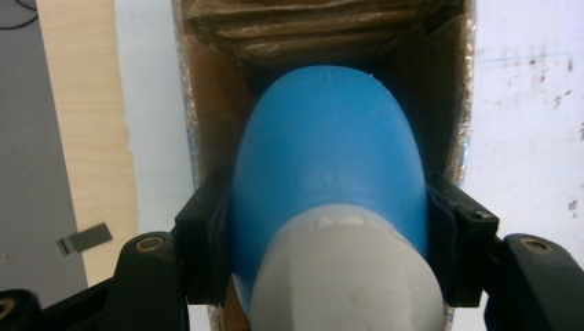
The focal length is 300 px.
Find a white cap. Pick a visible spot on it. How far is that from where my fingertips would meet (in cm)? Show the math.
Where the fingertips would meet: at (317, 185), depth ≈ 11.4 cm
White cap: at (346, 279), depth ≈ 5.1 cm
Forward = object depth - fingertip depth = 5.1 - 11.4 = -6.3 cm
Right of the fingertips ≈ 0.0 cm
Down from the fingertips ≈ 1.2 cm
Distance = √(forward² + right² + down²) = √((-6.3)² + 0.0² + 1.2²) = 6.4 cm
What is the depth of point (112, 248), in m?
0.328
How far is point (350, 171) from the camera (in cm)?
7.6
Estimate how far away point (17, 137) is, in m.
1.033
